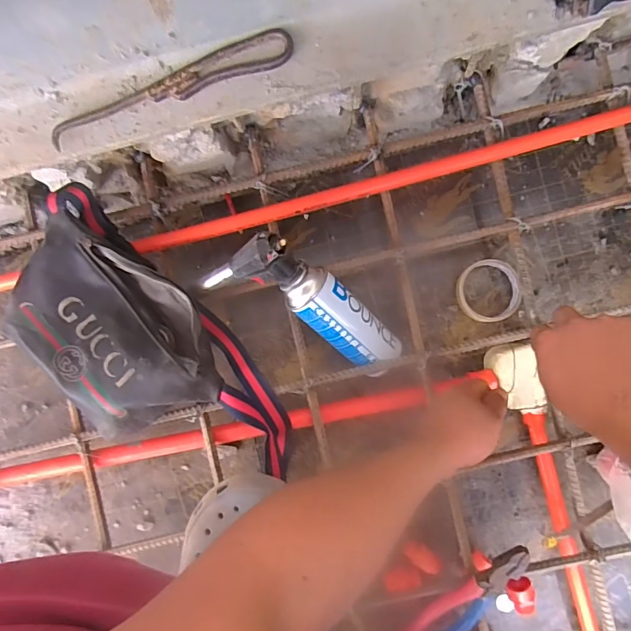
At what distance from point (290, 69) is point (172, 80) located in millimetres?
123

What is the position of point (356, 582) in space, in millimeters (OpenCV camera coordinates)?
(31, 198, 327)

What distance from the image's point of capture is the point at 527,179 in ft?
2.07

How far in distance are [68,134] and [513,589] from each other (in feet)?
2.59

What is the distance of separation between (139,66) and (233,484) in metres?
0.49

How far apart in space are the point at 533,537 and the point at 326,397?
35.3 cm

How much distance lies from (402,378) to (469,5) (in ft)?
1.49

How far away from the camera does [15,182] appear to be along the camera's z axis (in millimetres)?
638

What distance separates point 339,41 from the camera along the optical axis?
0.46 meters

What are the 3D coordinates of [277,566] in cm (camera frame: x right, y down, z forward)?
(-2.3, 15.5, 27.2)

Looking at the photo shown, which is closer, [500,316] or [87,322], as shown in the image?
[87,322]

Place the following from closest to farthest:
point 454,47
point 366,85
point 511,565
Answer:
point 454,47
point 511,565
point 366,85

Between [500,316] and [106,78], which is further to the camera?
[500,316]

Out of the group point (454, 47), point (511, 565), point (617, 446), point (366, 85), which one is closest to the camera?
point (617, 446)

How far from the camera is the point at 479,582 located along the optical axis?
0.54 metres

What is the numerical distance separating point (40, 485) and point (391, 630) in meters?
0.56

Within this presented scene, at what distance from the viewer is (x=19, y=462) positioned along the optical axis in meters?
0.68

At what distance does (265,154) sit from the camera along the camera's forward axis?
693mm

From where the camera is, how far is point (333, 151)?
0.69 m

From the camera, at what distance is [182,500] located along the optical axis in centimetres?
66.6

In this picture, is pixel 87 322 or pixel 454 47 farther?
pixel 87 322

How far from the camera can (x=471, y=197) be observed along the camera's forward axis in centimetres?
64.5

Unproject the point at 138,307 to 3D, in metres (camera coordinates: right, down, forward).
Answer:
(-0.225, -0.010, 0.566)
